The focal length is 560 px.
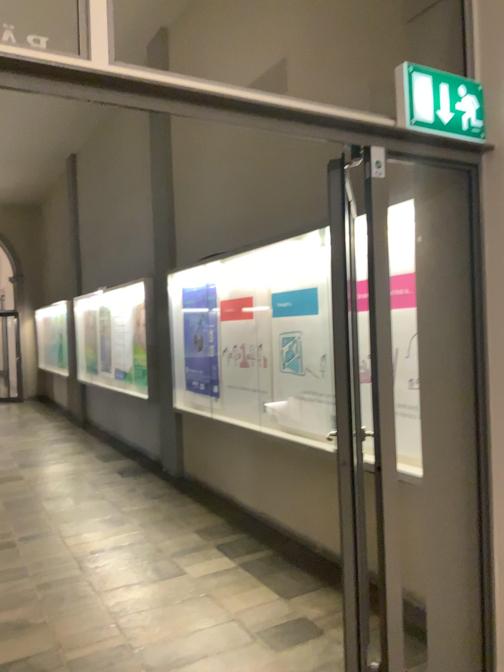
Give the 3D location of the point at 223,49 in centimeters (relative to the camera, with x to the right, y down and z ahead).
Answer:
(-25, -247, 497)

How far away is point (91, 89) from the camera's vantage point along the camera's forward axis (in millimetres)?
1286

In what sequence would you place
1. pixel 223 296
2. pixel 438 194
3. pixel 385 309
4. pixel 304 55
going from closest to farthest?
pixel 385 309 → pixel 438 194 → pixel 304 55 → pixel 223 296

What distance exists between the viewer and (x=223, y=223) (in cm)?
491

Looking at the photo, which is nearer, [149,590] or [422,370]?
[422,370]

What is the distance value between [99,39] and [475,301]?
1452mm

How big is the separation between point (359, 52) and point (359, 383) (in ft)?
6.83

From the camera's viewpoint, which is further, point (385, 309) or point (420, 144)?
point (420, 144)

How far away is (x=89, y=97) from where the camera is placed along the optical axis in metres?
1.30

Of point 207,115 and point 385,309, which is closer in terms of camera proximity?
point 207,115

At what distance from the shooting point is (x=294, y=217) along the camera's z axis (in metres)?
3.99

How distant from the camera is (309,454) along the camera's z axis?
3.88m

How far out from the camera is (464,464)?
2.07 m

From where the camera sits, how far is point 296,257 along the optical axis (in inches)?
155

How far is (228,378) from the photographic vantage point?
4922 millimetres

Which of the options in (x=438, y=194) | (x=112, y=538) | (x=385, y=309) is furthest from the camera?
(x=112, y=538)

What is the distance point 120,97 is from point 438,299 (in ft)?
4.59

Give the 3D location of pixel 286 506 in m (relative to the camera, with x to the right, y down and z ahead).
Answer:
(0.27, 1.34, 4.23)

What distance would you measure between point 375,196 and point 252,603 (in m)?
2.43

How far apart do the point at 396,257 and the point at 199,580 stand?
2.29 meters

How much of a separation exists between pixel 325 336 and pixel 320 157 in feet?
3.98

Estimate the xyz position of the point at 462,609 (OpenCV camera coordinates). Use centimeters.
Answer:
(80, 106, 212)

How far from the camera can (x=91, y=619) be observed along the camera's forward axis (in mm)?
3049
